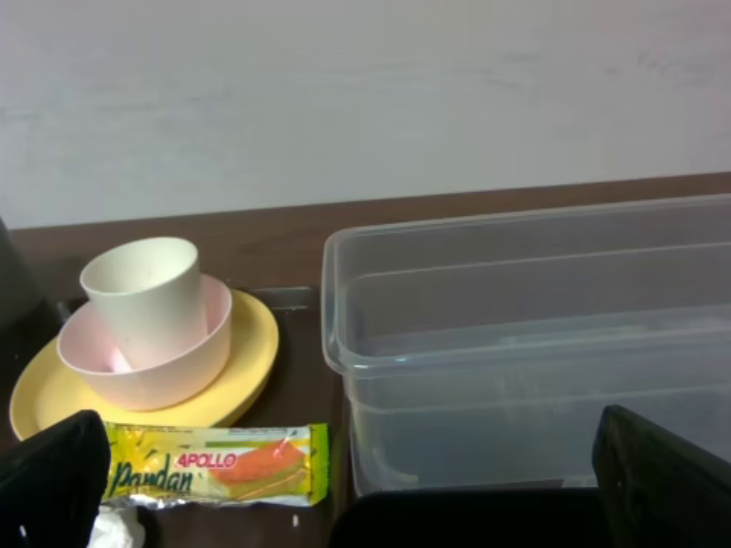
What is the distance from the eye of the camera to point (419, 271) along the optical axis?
0.33 meters

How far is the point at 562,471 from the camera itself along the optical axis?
0.26m

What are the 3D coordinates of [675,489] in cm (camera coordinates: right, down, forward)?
(4.4, 3.0, 7.1)

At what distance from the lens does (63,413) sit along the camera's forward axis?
0.32 metres

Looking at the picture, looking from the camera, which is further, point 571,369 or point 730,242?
point 730,242

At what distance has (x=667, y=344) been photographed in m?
0.21

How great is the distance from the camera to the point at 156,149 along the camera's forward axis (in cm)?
57.7

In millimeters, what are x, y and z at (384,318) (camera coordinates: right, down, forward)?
(13, 32, 351)

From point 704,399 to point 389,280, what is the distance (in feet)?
0.59

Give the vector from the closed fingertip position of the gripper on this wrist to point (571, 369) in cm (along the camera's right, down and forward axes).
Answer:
(9.4, 0.7, 12.2)

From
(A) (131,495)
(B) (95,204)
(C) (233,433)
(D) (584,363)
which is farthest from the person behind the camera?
(B) (95,204)

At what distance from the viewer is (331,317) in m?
0.24

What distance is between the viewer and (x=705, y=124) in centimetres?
57.7

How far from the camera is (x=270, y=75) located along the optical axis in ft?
1.77

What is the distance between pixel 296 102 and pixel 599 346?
1.470 feet

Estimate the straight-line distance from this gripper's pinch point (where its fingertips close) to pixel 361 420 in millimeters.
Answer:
145

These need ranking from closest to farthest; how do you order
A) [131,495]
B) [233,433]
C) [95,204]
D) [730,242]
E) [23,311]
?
1. [131,495]
2. [233,433]
3. [730,242]
4. [23,311]
5. [95,204]

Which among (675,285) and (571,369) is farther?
(675,285)

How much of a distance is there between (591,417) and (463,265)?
0.418ft

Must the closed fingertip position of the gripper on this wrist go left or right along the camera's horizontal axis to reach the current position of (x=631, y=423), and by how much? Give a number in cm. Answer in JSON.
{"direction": "right", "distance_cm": 4.9}

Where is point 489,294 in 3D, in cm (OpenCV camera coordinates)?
(8.6, 1.4, 35.0)

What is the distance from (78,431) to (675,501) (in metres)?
0.10

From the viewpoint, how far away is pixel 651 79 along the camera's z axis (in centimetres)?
55.2

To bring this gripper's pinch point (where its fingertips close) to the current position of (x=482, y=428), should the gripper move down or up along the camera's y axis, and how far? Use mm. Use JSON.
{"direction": "down", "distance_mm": 39}

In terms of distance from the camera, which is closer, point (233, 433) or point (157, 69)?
point (233, 433)

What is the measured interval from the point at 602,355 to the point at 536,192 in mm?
419

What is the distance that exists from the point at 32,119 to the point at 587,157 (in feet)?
2.14
